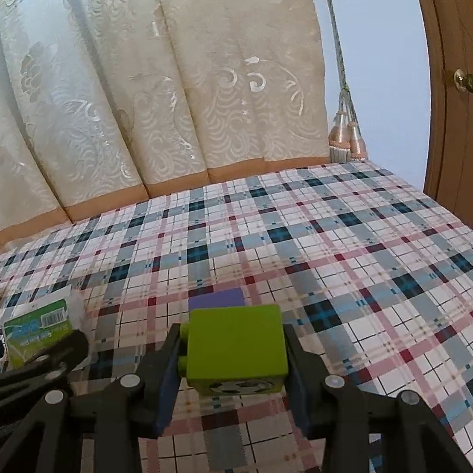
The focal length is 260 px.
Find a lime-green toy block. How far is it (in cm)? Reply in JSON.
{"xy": [235, 346], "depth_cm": 9.6}
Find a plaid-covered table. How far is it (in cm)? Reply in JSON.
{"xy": [377, 276], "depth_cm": 19.6}
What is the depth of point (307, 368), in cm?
8.2
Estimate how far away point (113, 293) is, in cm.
23.2
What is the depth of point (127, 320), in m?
0.203
